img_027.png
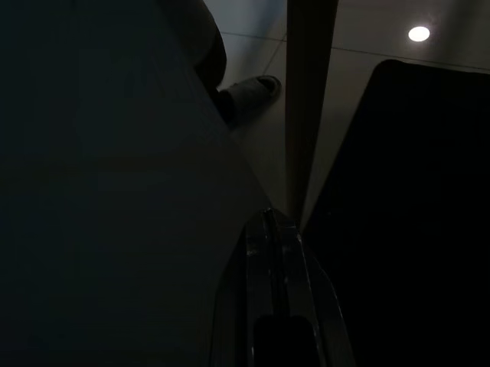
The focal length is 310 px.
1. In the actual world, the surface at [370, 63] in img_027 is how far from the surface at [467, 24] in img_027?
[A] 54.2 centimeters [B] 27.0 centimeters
[B]
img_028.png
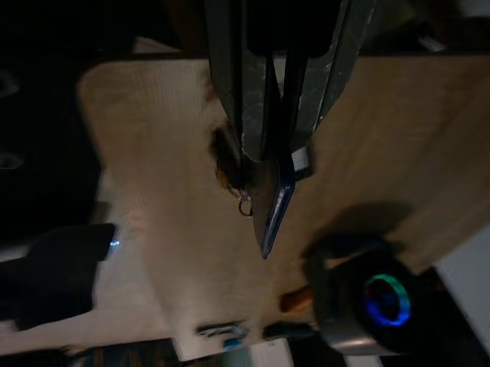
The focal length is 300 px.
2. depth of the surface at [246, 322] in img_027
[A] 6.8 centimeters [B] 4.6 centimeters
[A]
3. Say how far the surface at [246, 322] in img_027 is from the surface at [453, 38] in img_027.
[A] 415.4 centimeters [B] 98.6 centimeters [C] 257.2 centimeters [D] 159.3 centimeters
[B]
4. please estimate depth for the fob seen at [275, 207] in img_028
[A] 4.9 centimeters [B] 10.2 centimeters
[B]
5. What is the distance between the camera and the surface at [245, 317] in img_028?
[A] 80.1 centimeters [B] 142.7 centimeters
[A]
